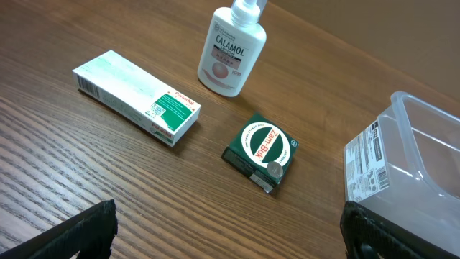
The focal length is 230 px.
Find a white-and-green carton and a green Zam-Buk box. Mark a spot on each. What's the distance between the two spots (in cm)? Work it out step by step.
White-and-green carton: pixel (109, 78), depth ≈ 23.2 cm
Green Zam-Buk box: pixel (259, 152), depth ≈ 24.0 cm
Gap in the image plane ≈ 16.8 cm
Depth gap = 24.0 - 23.2 = 0.8 cm
Straight-line distance = √(gap in the image plane² + depth gap²) = √(16.8² + 0.8²) = 16.8 cm
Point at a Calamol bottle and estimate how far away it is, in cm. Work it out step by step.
Position in the image: (237, 35)
Opposite edges: (207, 37), (260, 52)
Span in the image = √((260 - 207)² + (52 - 37)²) = 55 px
True span ≈ 6.1 cm
Depth = focal length · true span / span in the image = 230 · 6.1 / 55 = 25.5 cm
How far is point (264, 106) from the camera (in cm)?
32.1
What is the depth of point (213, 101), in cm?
29.7
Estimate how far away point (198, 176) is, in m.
0.229
